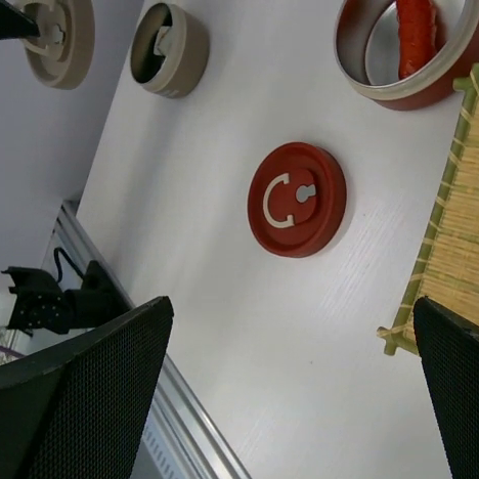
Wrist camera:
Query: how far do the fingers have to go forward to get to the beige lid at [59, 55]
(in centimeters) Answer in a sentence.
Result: Along where the gripper points, the separation between its tips and the beige lid at [59, 55] is 33.6 centimeters.
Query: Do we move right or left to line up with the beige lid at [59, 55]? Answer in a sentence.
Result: To grasp the beige lid at [59, 55], the jaws have to slide left.
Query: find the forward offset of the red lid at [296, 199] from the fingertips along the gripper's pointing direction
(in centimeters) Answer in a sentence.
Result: Along the gripper's pointing direction, the red lid at [296, 199] lies ahead of the fingertips by 21.3 centimeters.
